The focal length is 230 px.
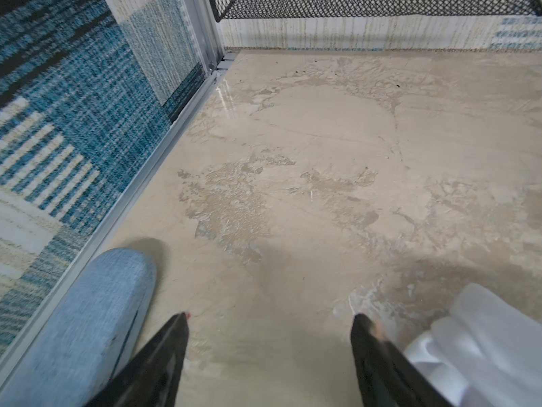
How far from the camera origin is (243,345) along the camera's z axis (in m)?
0.17

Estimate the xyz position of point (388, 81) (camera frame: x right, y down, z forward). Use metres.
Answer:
(0.156, -0.153, 0.301)

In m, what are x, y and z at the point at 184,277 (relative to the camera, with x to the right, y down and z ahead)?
(-0.075, 0.060, 0.199)

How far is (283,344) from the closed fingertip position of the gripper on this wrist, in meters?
0.08

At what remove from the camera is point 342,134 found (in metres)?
0.26

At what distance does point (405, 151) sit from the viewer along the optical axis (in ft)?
0.78

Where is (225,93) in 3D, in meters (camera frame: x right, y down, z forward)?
(-0.068, -0.155, 0.338)

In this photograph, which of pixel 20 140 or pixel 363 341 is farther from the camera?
pixel 20 140

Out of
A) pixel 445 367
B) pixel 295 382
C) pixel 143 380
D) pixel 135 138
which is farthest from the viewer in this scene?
pixel 135 138

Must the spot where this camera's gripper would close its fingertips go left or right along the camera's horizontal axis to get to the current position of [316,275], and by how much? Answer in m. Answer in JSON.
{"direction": "right", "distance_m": 0.038}

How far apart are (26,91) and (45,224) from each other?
127 millimetres

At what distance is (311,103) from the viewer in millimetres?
299

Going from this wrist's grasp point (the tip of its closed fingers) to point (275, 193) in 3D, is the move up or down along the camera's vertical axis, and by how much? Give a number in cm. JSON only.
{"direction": "up", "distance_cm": 5.8}

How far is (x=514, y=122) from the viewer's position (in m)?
0.24

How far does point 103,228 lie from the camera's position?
0.964 ft

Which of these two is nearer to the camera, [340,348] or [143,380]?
[143,380]

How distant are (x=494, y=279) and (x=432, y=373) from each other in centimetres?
9.9

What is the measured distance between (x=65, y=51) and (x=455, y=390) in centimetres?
39.6

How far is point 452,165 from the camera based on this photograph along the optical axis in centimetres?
22.1

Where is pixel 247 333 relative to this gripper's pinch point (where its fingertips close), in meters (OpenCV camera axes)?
(-0.016, 0.041, 0.075)

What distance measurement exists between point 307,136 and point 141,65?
25.6cm

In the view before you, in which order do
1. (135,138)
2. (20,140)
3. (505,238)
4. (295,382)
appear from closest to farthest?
(295,382) < (505,238) < (20,140) < (135,138)

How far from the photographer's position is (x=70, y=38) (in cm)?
23.3

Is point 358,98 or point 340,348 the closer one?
point 340,348

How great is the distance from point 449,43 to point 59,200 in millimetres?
548

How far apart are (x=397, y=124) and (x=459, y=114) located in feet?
0.22

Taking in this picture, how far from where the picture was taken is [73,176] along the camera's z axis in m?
0.26
